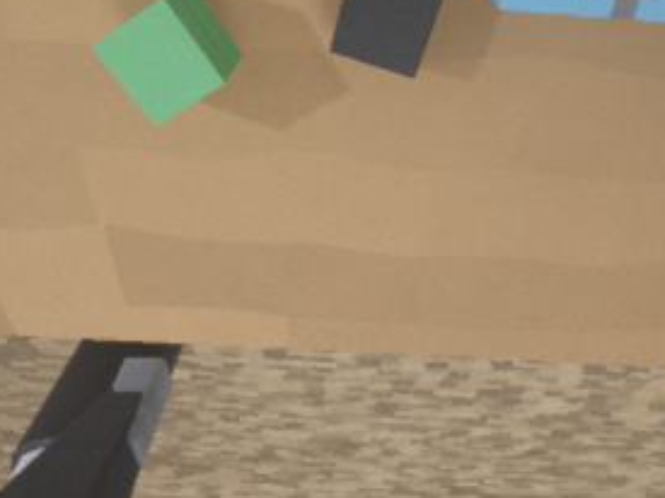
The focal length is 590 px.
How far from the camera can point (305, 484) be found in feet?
5.240

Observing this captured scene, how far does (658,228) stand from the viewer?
1.096 ft

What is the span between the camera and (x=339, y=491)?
5.272ft

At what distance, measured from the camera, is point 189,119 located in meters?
0.321

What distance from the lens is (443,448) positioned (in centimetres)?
147.2

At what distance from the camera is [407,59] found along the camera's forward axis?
0.272 metres

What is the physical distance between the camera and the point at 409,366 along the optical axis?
4.319 feet

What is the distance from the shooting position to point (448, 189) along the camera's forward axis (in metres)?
0.331

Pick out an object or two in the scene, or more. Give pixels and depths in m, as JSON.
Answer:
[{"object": "block", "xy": [170, 51], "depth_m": 0.261}]
